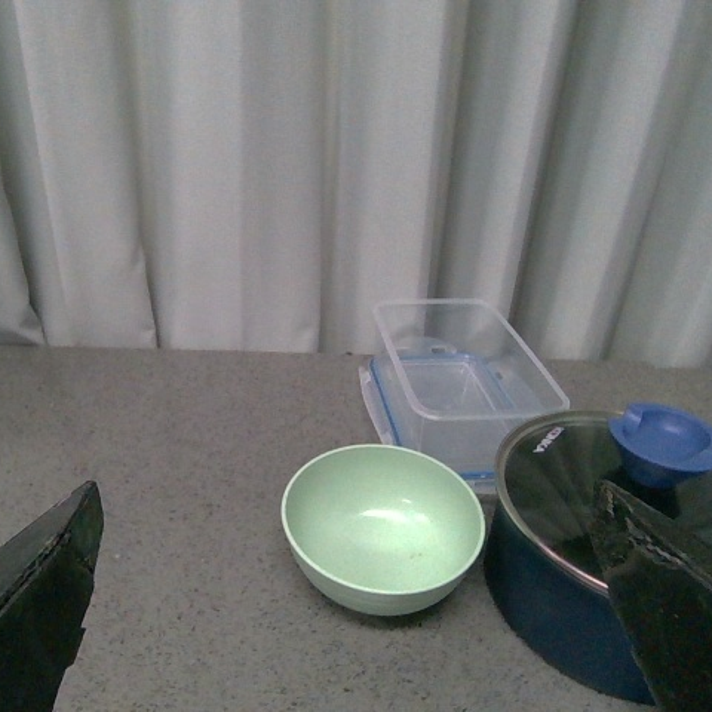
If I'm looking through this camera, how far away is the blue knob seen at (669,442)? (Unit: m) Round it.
0.33 metres.
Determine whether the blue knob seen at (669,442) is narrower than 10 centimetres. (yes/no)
Yes.
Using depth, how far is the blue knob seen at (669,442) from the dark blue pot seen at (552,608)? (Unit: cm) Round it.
12 centimetres.
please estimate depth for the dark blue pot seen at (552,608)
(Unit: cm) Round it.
34 centimetres.
